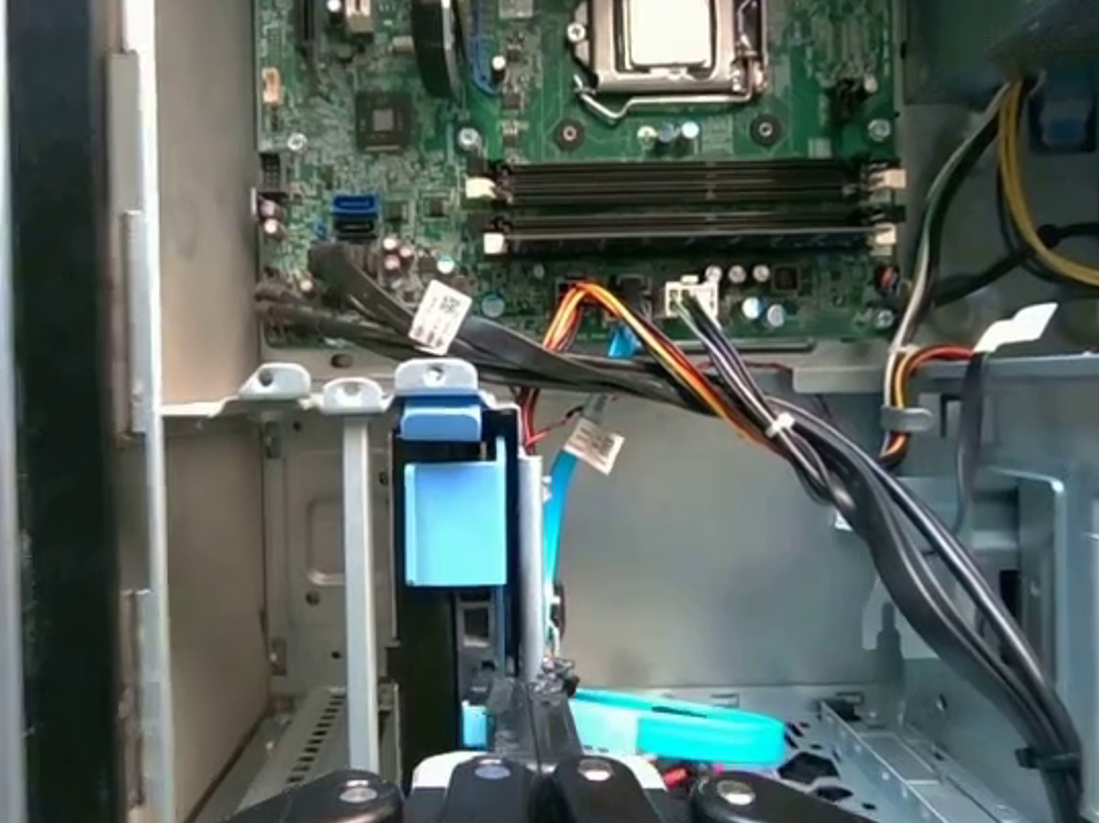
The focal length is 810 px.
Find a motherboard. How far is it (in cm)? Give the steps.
Location: (521, 97)
Endpoints: (258, 121), (895, 121)
Size in the image = 895 - 258 = 637 px
Actual size ≈ 24.4 cm
Distance = focal length * actual size / size in the image = 810 * 24.4 / 637 = 31.0 cm
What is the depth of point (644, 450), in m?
0.330
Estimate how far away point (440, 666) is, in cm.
17.6
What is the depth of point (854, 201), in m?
0.298
